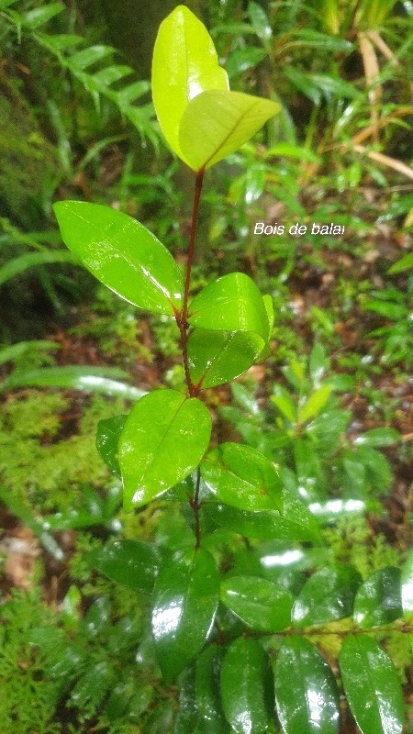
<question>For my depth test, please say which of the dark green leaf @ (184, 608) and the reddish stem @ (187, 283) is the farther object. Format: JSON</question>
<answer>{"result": "dark green leaf"}</answer>
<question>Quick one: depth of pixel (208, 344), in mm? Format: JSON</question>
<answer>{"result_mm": 257}</answer>
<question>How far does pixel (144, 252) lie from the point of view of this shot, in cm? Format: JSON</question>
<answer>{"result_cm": 22.4}</answer>
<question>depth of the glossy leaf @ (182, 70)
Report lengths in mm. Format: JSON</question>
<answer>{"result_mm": 206}</answer>
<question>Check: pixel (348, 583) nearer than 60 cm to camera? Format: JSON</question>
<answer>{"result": true}</answer>
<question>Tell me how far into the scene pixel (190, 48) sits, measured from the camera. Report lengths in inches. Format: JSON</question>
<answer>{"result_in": 8.1}</answer>
